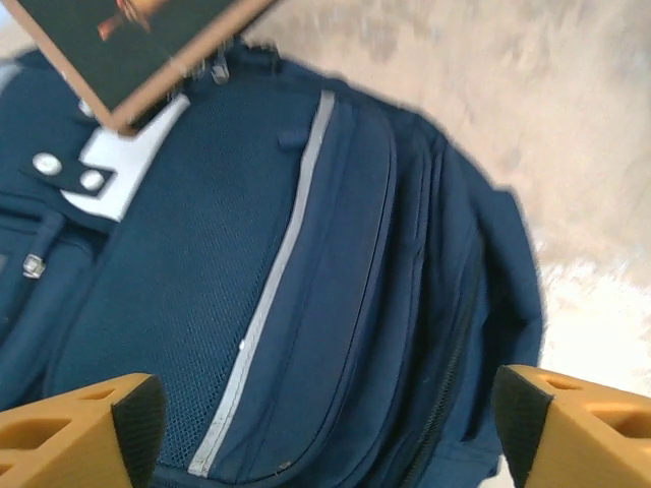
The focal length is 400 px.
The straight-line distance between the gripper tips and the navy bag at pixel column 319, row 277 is 5in.
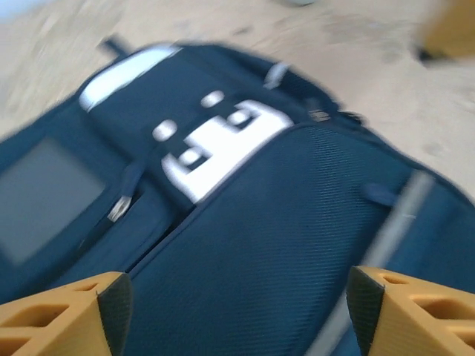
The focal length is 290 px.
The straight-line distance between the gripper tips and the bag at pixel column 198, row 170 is 6in.
